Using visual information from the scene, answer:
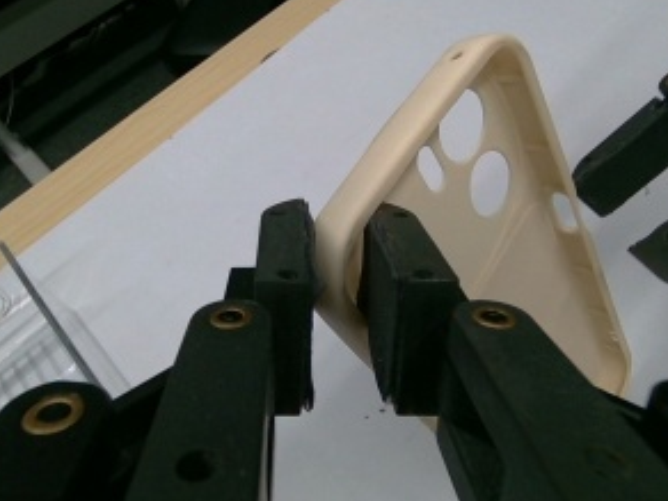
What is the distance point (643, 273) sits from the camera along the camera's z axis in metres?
0.269

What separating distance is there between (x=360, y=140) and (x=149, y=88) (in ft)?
4.909

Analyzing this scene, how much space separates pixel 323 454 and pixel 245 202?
18.2 cm

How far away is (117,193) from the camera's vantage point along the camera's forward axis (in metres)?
0.381

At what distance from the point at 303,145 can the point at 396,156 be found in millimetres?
282

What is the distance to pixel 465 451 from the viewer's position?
7.5 cm

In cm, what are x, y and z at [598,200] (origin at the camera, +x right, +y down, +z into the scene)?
(10.0, -1.9, 19.3)

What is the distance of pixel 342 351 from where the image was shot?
27.2 centimetres

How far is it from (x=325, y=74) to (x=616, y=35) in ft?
0.737

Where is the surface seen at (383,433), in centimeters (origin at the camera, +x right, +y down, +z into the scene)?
(2.3, 8.9, 24.3)

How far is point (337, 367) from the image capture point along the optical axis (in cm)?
26.7

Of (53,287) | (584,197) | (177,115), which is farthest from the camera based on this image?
(177,115)

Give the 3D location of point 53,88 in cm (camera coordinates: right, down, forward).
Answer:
(-102.8, -59.6, 174.6)

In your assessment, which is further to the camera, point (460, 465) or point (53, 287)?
point (53, 287)

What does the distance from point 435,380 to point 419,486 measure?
16.5cm

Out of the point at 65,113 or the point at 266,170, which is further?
the point at 65,113

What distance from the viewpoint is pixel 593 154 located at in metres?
0.194

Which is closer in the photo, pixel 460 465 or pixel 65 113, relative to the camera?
pixel 460 465

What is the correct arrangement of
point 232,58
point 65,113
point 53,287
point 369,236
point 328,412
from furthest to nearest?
point 65,113 → point 232,58 → point 53,287 → point 328,412 → point 369,236

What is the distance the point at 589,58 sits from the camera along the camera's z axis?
1.236ft

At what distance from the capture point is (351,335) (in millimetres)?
104

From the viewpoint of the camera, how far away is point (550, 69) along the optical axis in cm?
37.7

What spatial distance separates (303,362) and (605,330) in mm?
158
